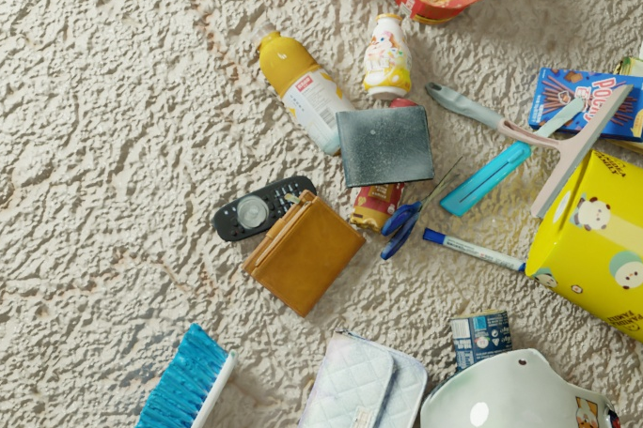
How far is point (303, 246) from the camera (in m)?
1.071
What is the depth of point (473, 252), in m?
1.143
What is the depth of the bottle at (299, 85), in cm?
110.8
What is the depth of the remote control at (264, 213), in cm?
110.0
